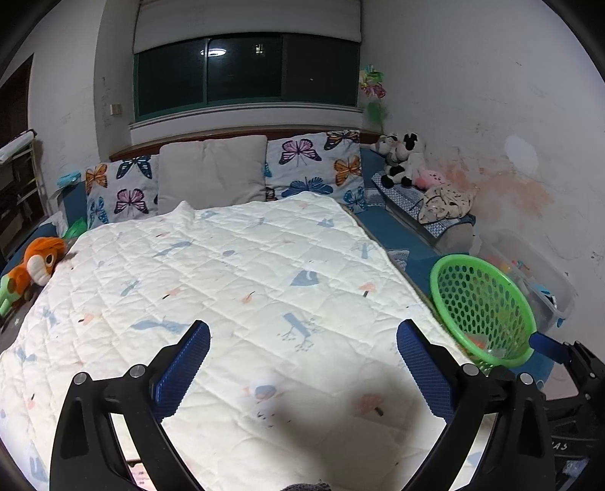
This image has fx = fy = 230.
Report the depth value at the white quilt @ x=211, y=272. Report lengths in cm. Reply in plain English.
About 36.8 cm from the camera.

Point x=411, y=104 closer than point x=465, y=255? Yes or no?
no

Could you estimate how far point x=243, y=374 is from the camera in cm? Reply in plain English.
Depth: 22.5 cm.

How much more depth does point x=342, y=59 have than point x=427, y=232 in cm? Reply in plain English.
by 62.0 cm

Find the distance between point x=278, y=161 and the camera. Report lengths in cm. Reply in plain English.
About 114.0 cm.

